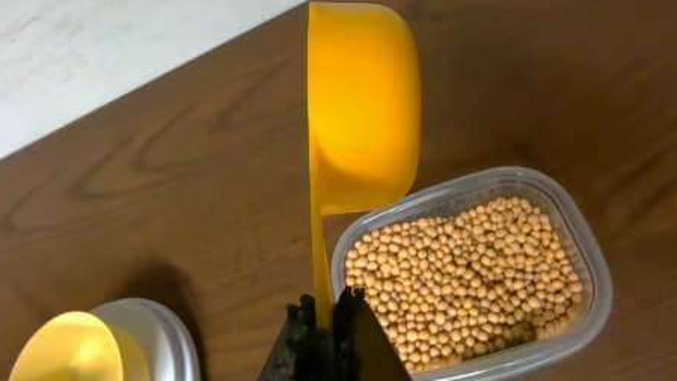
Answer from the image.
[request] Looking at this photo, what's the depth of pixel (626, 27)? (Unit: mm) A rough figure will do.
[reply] 399 mm
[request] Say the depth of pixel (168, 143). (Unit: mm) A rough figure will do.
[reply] 527 mm
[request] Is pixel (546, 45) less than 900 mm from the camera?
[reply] yes
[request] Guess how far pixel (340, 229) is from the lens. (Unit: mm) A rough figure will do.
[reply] 423 mm
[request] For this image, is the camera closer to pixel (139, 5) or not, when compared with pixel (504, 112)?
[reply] no
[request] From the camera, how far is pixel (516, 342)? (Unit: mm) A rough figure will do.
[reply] 304 mm
